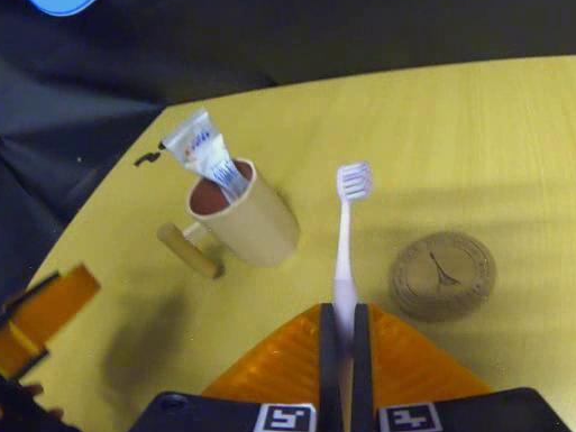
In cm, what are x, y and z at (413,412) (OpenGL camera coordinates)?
(2.7, -5.6, -7.1)

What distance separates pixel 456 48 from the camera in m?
0.41

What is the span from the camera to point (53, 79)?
2.257 feet

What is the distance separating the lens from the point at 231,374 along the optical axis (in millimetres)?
101

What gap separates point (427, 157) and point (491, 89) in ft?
0.51

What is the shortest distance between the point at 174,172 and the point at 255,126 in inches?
6.22

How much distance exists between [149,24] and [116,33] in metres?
0.09

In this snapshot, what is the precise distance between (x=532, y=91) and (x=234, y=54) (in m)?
0.46

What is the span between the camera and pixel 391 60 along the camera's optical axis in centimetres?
46.6

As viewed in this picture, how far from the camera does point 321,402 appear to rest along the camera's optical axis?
3.41 inches

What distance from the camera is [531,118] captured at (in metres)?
0.33

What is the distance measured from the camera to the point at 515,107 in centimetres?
34.8

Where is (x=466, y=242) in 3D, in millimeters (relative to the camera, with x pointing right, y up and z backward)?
(152, -32, -286)

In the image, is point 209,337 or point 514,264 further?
point 209,337

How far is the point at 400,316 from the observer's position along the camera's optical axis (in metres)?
0.27

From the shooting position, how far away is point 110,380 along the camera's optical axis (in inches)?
13.50

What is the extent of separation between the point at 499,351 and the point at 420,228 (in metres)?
0.15

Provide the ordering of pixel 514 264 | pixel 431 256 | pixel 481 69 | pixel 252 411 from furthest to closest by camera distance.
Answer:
pixel 481 69 > pixel 431 256 > pixel 514 264 > pixel 252 411

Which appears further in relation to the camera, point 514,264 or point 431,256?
point 431,256

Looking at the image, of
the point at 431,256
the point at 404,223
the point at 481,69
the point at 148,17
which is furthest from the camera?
the point at 148,17

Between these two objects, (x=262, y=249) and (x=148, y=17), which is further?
(x=148, y=17)

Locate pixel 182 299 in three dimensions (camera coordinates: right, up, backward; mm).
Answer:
(-117, -108, -383)

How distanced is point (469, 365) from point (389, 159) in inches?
10.32
